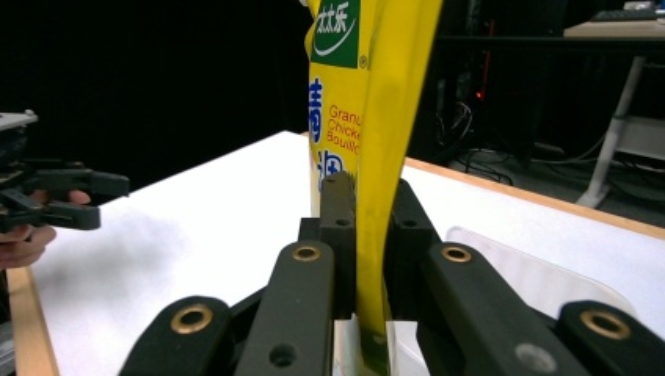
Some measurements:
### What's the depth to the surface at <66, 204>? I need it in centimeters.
31cm

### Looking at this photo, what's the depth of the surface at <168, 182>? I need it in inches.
24in

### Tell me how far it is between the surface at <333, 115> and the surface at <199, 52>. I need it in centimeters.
118cm

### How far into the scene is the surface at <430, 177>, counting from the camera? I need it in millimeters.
523mm

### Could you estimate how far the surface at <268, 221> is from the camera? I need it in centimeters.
47cm

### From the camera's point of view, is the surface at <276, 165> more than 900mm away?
no

